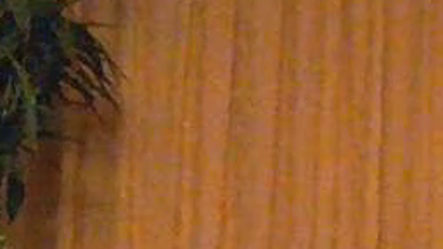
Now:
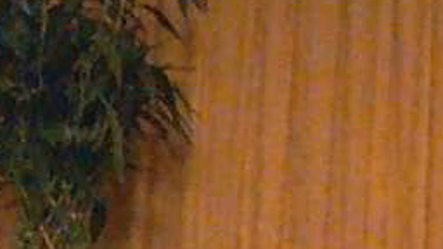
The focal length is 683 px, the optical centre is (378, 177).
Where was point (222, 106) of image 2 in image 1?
[157, 70]
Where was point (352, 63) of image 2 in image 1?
[299, 23]
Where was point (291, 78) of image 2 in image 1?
[233, 40]
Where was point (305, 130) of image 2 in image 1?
[249, 96]
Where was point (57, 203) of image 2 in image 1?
out of view
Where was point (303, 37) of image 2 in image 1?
out of view
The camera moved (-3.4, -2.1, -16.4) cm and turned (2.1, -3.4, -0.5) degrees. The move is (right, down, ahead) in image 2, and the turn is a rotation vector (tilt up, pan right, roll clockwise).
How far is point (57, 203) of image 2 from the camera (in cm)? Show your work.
Match in image 1: out of view, so can't triangulate
Depth by eye ≈ 191.4 cm
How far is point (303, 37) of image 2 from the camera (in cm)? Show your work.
Match in image 1: out of view, so can't triangulate
Depth by eye ≈ 263.6 cm
